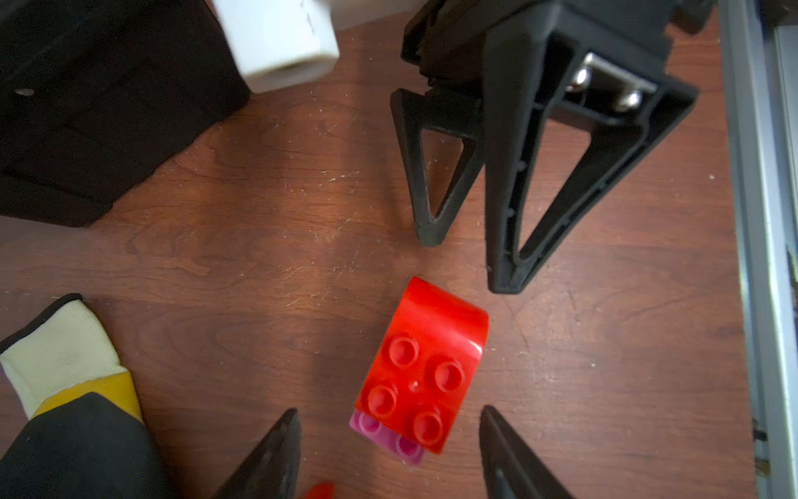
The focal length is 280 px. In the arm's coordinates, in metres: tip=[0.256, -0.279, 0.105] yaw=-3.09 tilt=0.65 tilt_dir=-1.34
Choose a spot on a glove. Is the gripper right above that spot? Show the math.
Glove: pixel (64, 358)
Spot straight below the gripper: (412, 361)
Gap right in the picture ~ -0.249 m
Gap up in the picture ~ 0.000 m
Picture right, in the arm's axes = (cos(yaw), sin(yaw)) = (cos(-3.09), sin(-3.09)) = (-0.999, -0.052)
Picture up, in the arm's axes = (-sin(yaw), cos(yaw)) = (0.052, -0.999)
Move = gap right * picture right + gap up * picture up = -0.249 * (-0.999, -0.052) + 0.000 * (0.052, -0.999) = (0.249, 0.013) m
Goal = tip + move = (0.256, -0.279) + (0.249, 0.013) = (0.505, -0.266) m
Length of the move = sqrt(0.249**2 + 0.013**2) = 0.249 m
Lined up (within 0.02 m)? 0.249 >= 0.02, so no
